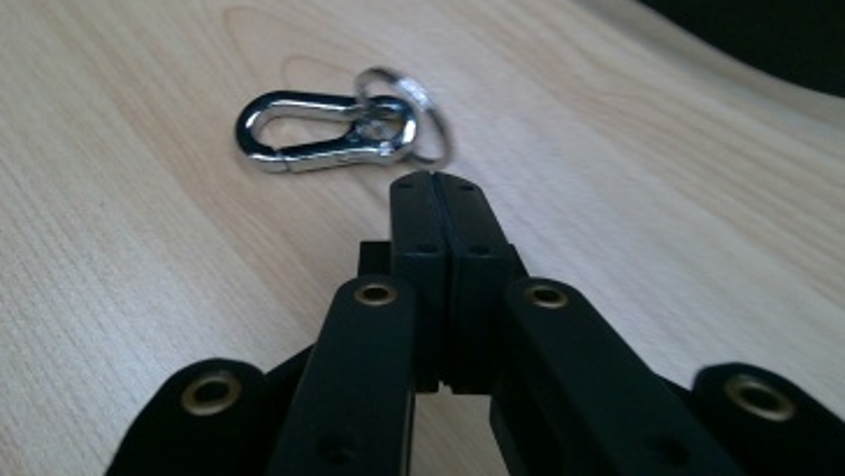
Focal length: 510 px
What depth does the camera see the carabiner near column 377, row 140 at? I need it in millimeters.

roughly 131 mm

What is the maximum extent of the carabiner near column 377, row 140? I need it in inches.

roughly 2 in

